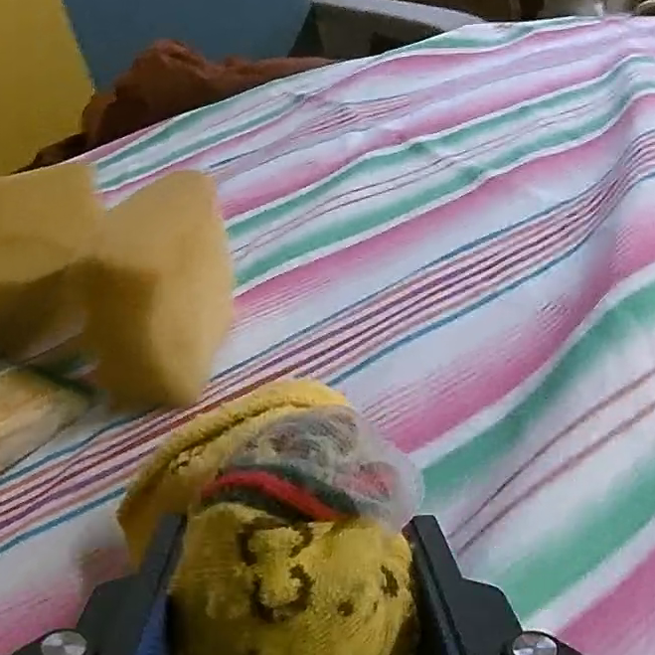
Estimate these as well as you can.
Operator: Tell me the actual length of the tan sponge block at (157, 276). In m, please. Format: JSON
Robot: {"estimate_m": 0.075}
